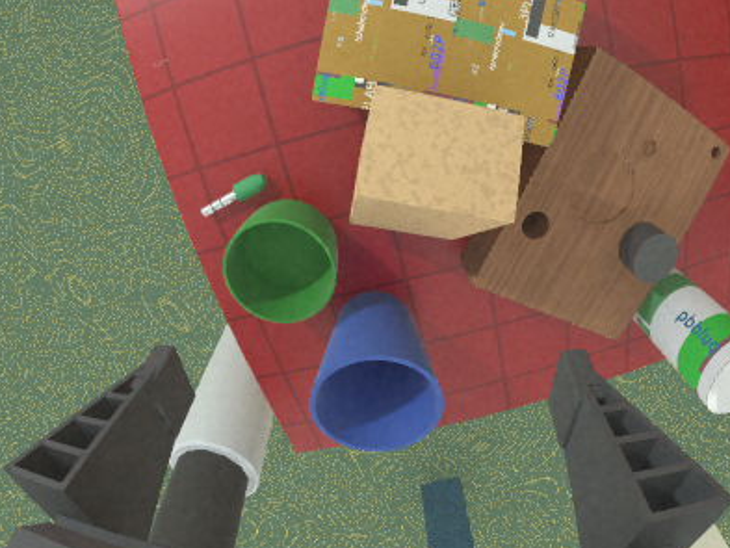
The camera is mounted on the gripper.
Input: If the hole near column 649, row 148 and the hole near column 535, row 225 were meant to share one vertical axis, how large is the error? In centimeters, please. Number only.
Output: 8.8
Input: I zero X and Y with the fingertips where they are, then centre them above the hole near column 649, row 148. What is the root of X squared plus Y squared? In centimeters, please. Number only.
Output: 17.5
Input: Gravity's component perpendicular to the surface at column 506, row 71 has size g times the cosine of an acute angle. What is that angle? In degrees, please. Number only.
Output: 0
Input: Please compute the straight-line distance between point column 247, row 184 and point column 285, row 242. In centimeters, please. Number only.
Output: 4.8
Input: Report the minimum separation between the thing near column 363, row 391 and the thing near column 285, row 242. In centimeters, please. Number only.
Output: 1.8
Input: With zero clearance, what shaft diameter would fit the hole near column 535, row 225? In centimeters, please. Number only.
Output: 1.8
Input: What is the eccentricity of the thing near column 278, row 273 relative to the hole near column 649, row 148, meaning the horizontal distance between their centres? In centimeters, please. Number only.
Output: 24.0
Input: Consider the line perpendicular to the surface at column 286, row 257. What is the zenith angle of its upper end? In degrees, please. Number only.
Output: 0
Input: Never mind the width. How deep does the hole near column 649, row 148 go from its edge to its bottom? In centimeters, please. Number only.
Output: 0.4
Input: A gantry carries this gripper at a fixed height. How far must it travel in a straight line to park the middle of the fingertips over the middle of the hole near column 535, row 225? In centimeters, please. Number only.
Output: 10.2
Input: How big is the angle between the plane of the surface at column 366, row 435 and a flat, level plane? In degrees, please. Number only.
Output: 82
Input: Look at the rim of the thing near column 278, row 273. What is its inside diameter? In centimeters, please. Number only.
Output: 6.6
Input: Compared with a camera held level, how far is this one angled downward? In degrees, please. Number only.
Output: 63
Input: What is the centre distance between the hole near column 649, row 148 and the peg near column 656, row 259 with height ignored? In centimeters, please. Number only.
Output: 6.6
